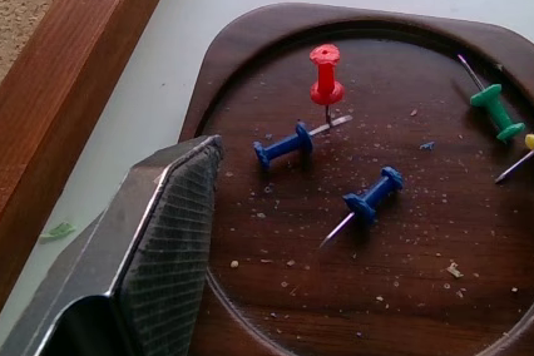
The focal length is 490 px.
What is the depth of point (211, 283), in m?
0.100
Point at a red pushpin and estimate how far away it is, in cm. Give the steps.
Position in the image: (327, 92)
Edge pixels: (327, 44), (327, 122)
Apparent size = 122 - 44 = 78 px
Real size ~ 1.9 cm
Depth = focal length * real size / apparent size = 490 * 1.9 / 78 = 11.9 cm
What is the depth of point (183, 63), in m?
0.134
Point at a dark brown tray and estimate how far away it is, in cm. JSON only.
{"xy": [300, 317], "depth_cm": 9.8}
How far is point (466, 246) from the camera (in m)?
0.105
